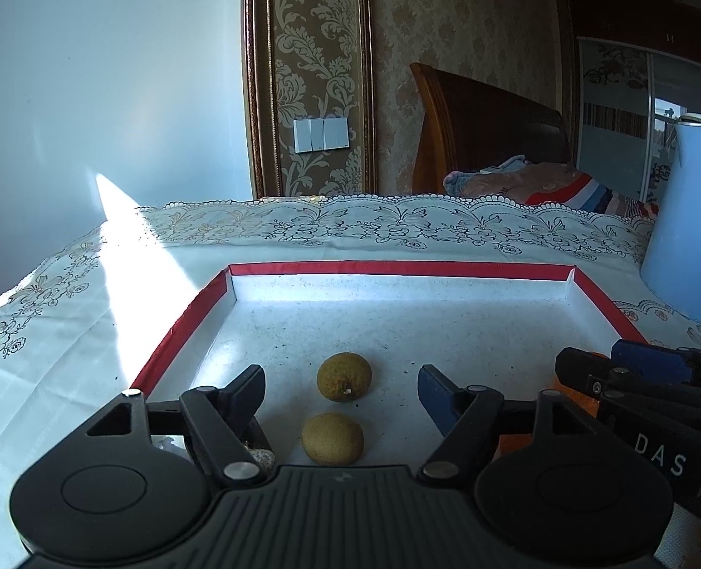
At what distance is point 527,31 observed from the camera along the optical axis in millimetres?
1424

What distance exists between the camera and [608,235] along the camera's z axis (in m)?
0.451

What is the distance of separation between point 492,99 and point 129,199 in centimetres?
145.5

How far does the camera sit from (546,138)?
67.82 inches

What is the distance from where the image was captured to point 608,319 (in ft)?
0.690

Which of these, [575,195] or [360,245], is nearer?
[360,245]

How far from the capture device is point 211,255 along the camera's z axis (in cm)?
37.1

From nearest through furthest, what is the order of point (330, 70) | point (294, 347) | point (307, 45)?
point (294, 347) → point (307, 45) → point (330, 70)

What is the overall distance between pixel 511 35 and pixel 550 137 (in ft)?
2.386

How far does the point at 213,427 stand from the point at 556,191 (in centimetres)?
144.5

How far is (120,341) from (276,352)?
0.138 meters

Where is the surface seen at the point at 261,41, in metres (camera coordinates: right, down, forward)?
(-0.206, -0.577, 0.631)

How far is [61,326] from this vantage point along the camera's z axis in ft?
0.796

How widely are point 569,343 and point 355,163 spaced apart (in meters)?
0.856

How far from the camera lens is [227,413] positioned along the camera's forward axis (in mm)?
103

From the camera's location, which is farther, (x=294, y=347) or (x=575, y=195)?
(x=575, y=195)

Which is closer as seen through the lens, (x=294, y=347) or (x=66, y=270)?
(x=294, y=347)

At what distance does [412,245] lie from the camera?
1.274 ft

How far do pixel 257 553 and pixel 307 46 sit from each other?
0.948 m

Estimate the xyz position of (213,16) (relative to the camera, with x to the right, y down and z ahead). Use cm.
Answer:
(-31.9, -64.4, 57.2)

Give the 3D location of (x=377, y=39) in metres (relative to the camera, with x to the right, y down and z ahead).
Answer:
(0.093, -0.788, 0.881)

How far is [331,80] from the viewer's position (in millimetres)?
802

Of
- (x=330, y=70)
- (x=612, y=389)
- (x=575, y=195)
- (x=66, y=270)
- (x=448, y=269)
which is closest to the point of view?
(x=612, y=389)
